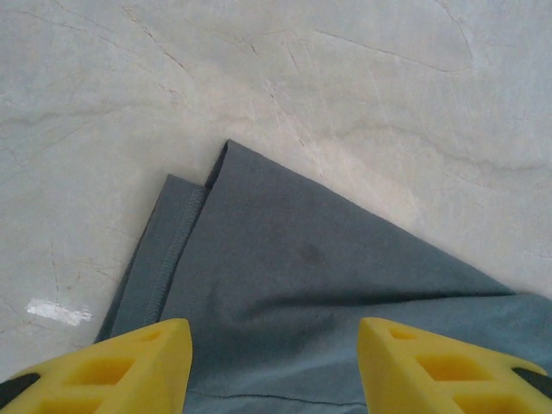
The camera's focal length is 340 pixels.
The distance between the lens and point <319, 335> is two hundred nineteen millimetres.
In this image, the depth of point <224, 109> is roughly one hundred eighty-eight millimetres.
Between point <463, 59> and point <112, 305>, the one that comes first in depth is point <112, 305>.
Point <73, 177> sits one hundred seventy-one millimetres from the camera.
